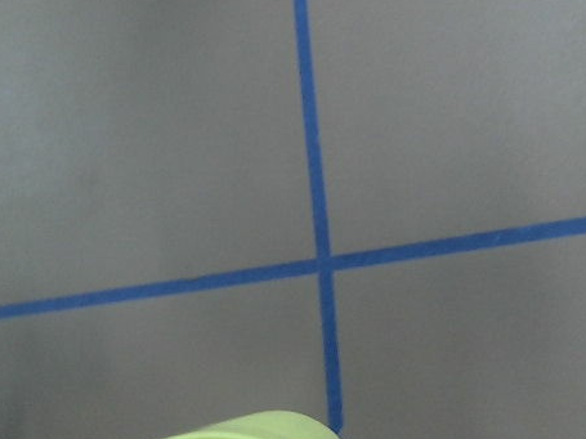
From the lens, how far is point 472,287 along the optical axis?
0.35 metres

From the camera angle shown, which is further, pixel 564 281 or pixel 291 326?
pixel 291 326

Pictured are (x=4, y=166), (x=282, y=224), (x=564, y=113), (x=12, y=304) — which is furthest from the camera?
(x=4, y=166)

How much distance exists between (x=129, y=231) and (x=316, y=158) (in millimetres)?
147

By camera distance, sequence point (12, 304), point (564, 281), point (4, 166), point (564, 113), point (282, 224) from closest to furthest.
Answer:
point (564, 281) → point (564, 113) → point (282, 224) → point (12, 304) → point (4, 166)

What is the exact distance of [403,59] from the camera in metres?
0.40

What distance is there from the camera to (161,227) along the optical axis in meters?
0.43

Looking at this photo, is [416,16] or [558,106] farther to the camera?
[416,16]

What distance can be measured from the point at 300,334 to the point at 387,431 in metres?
0.08

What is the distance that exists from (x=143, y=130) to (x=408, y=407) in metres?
0.27

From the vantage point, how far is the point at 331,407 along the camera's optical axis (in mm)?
360

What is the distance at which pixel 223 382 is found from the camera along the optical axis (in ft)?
1.27

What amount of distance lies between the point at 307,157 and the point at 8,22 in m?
0.31

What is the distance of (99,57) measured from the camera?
482 mm

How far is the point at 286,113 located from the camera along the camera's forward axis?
41.6 cm

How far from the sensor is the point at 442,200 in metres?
0.37

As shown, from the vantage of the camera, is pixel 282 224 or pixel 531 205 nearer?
pixel 531 205

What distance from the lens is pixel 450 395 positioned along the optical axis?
33.9 centimetres

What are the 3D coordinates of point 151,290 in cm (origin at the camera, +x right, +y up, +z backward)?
(-9.9, -5.0, -41.9)

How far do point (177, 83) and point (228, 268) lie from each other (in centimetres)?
15.0

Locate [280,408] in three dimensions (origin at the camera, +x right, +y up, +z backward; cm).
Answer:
(-0.8, -11.9, -37.1)

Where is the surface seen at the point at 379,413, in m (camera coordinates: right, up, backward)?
(0.052, -0.116, -0.350)

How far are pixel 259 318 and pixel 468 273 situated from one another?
13.6 centimetres
